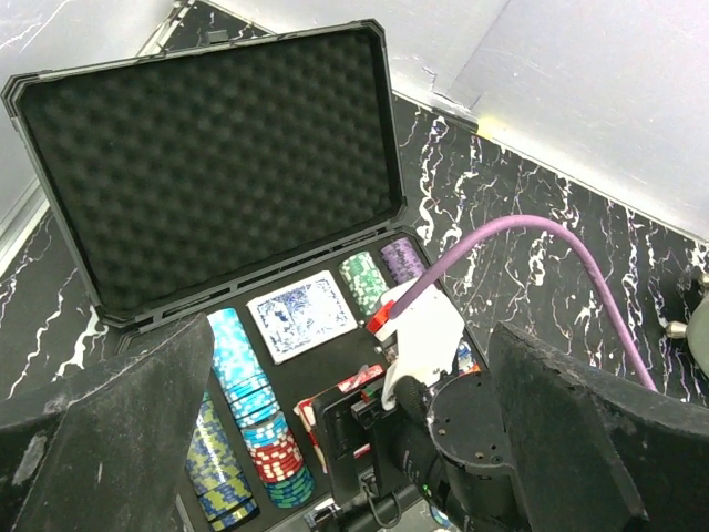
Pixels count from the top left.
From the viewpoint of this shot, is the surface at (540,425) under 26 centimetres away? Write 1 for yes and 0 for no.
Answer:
1
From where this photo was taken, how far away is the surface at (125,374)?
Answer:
9.6 centimetres
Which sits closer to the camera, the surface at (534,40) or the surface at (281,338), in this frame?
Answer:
the surface at (281,338)
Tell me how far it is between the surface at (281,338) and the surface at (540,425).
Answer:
36.2 centimetres
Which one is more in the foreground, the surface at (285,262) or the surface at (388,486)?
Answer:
the surface at (388,486)
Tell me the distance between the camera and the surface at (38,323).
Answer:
44.7 centimetres
